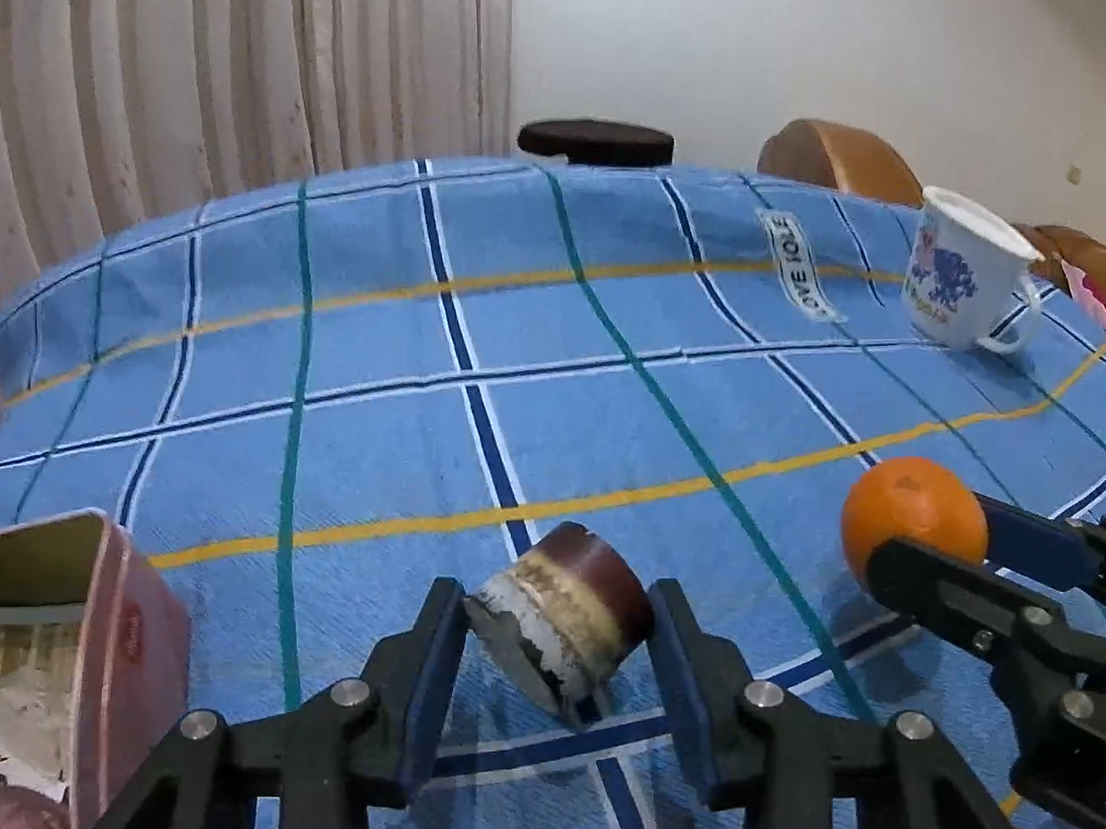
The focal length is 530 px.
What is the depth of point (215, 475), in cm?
18.0
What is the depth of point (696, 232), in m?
0.302
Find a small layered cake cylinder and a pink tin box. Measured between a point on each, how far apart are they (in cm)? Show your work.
Small layered cake cylinder: pixel (564, 626), depth ≈ 9.9 cm
Pink tin box: pixel (119, 621), depth ≈ 9.5 cm
Difference across the image ≈ 11.3 cm
Depth difference = 9.9 - 9.5 = 0.4 cm
Distance = √(difference across the image² + depth difference²) = √(11.3² + 0.4²) = 11.3 cm
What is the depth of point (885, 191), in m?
0.961
